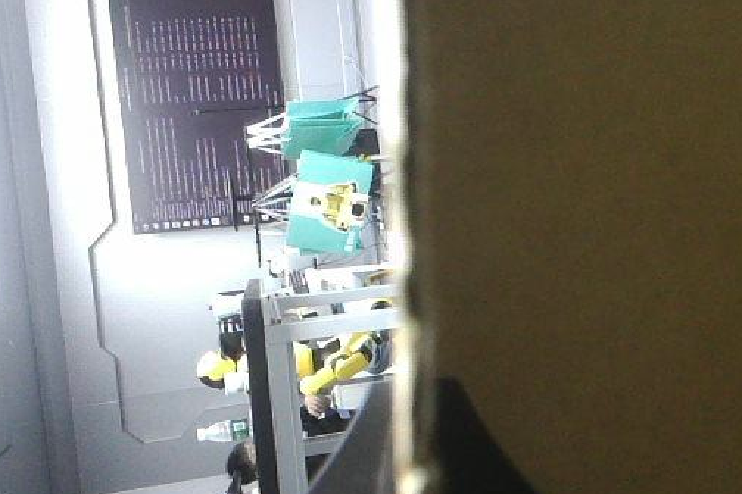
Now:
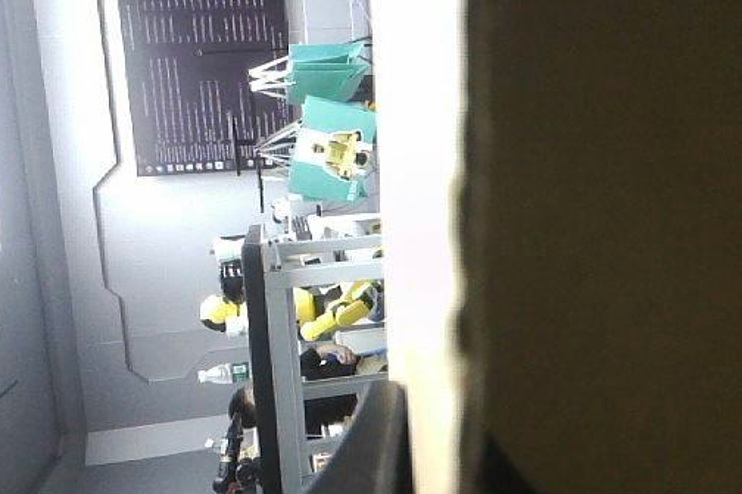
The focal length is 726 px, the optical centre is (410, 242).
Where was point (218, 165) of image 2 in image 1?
[215, 221]
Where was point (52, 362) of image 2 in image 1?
[46, 424]
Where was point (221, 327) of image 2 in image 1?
[220, 384]
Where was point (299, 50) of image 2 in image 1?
[295, 107]
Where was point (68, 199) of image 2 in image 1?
[64, 258]
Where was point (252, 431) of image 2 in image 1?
[252, 490]
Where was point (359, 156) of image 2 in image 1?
[356, 207]
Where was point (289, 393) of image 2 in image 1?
[290, 449]
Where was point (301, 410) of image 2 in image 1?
[302, 467]
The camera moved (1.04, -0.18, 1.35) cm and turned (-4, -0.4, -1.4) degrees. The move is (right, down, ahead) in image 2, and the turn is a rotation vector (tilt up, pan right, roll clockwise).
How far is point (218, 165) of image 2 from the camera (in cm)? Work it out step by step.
In image 1: (215, 221)
Lens distortion: small
Corrected for the turn = (215, 221) rotated by (4, 0.4, 1.4) degrees = (221, 165)
Parallax in x = 221 − 218 = 3 px, too small to triangulate
Estimated depth ≈ 569.4 cm
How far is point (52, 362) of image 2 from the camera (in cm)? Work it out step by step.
In image 1: (46, 424)
Lens distortion: small
Corrected for the turn = (46, 424) rotated by (4, 0.4, 1.4) degrees = (54, 362)
Parallax in x = 54 − 52 = 2 px, too small to triangulate
Estimated depth ≈ 565.9 cm
